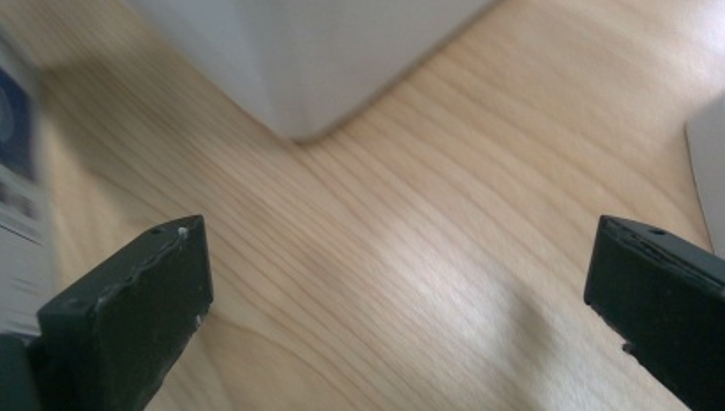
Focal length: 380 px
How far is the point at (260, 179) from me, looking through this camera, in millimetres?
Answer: Approximately 136 mm.
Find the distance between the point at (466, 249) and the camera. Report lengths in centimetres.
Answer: It's about 12.3 cm away.
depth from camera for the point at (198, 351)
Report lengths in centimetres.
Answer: Close to 11.1 cm.
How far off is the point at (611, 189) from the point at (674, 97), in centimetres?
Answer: Somewhere around 5.3 cm.
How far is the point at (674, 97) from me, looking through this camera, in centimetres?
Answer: About 14.6 cm.
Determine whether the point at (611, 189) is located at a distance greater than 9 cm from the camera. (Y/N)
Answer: Y
